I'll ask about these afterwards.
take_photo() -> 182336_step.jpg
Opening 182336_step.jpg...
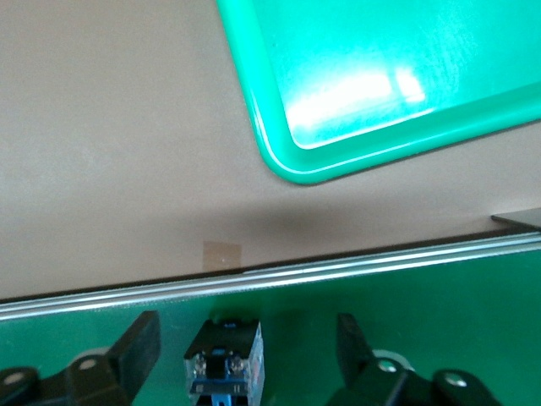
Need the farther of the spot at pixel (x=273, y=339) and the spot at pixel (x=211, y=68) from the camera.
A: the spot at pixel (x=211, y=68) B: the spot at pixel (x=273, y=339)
A
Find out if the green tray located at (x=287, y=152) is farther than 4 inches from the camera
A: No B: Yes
B
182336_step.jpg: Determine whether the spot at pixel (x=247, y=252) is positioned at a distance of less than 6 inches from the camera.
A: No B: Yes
A
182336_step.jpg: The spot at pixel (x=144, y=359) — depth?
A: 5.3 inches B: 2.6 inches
A
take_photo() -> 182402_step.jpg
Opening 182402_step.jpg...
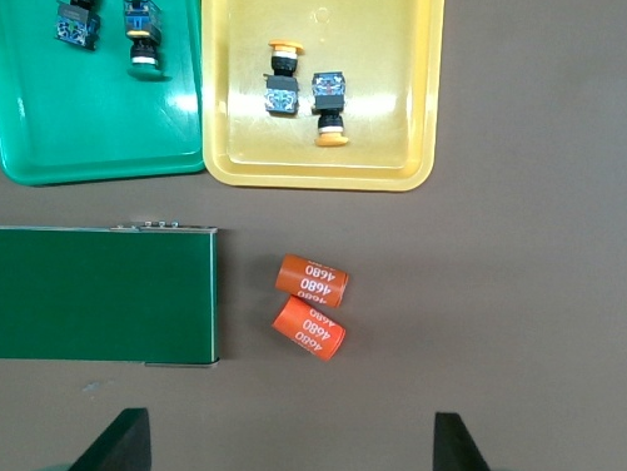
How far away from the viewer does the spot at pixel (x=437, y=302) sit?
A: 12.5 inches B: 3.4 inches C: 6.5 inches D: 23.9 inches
D
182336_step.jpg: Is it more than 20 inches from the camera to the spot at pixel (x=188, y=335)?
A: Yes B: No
B
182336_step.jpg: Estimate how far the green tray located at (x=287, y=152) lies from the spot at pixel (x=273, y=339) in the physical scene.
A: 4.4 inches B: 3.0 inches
A
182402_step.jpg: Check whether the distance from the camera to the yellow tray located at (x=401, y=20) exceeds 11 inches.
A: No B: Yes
B
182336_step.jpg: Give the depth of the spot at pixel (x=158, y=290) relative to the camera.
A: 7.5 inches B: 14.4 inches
A
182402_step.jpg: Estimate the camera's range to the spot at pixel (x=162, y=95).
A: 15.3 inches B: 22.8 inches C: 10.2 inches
B
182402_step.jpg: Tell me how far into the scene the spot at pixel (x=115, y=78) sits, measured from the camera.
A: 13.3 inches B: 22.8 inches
B
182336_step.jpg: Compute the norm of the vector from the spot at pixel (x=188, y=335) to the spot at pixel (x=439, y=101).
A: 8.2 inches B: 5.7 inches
A
